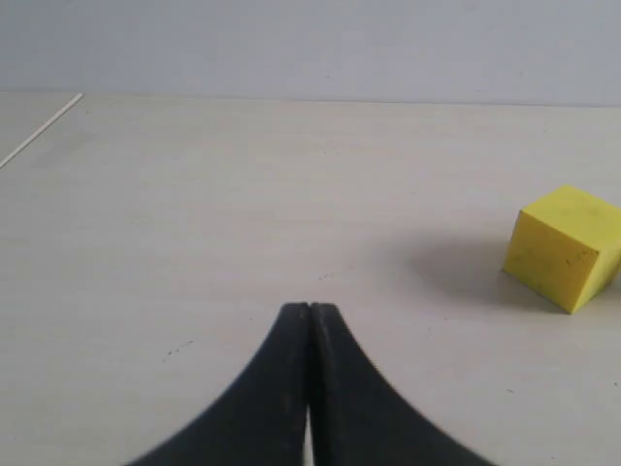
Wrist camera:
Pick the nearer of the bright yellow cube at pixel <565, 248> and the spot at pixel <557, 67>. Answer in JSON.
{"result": "bright yellow cube at pixel <565, 248>"}
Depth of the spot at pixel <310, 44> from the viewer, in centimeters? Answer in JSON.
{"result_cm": 62.4}
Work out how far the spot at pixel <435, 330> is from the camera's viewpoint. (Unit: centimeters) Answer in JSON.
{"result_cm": 33.8}
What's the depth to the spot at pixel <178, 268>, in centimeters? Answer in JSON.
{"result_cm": 38.9}
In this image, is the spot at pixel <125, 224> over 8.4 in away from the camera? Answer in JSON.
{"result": true}
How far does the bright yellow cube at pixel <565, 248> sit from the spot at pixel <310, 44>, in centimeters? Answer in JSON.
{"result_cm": 41.8}
